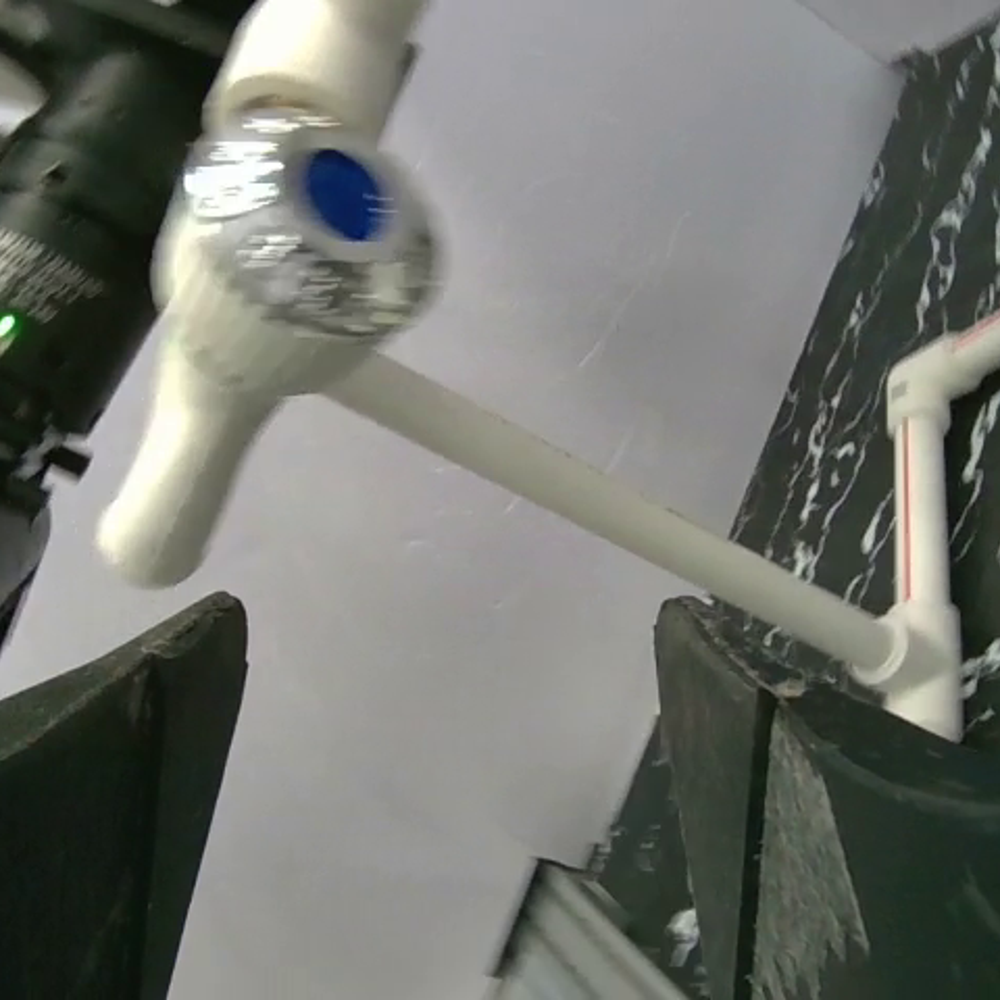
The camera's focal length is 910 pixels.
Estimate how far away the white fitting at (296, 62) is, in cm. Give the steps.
True size ≈ 4.1 cm
Opposite edges: (228, 59), (405, 69)
Size in the image = sqrt((405 - 228)^2 + (69 - 59)^2) = 177 px
Depth = focal length * true size / size in the image = 910 * 4.1 / 177 = 21.1 cm
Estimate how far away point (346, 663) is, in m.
0.650
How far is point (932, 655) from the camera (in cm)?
42.0
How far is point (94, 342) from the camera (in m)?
0.244
